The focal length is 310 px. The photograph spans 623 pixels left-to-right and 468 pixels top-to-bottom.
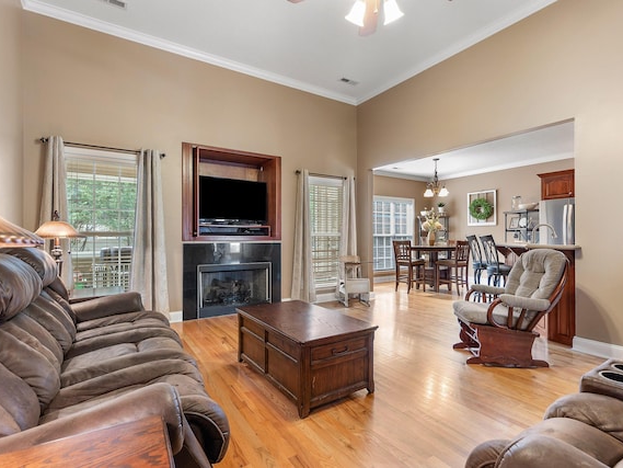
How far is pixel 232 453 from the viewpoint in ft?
5.75

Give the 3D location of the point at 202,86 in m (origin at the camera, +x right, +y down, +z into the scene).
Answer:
(-1.62, -2.19, 4.70)

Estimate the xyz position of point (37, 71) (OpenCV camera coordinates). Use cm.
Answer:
(-318, -189, 374)

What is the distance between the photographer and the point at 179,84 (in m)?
4.53

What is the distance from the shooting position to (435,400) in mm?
2283

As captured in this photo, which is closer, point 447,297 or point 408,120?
point 408,120

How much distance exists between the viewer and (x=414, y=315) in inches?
187

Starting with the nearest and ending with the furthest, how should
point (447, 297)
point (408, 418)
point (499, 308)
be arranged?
point (408, 418) → point (499, 308) → point (447, 297)

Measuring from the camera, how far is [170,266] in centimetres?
444

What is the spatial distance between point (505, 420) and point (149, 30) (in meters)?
5.56

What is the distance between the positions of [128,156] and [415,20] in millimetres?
4042

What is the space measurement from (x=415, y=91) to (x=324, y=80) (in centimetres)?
154

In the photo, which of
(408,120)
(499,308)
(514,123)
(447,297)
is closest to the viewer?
(499,308)

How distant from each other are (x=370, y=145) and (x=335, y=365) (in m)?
4.55

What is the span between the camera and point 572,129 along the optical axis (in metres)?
5.23

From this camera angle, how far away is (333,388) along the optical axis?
223 cm

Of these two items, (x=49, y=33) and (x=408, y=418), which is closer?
(x=408, y=418)

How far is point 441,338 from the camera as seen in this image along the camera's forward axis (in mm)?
3667

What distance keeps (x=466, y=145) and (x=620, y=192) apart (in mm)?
1749

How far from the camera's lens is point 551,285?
279 centimetres

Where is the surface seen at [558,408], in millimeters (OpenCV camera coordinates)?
(978, 687, 1215)

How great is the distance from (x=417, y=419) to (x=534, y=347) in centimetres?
215

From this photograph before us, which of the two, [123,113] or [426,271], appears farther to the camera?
[426,271]
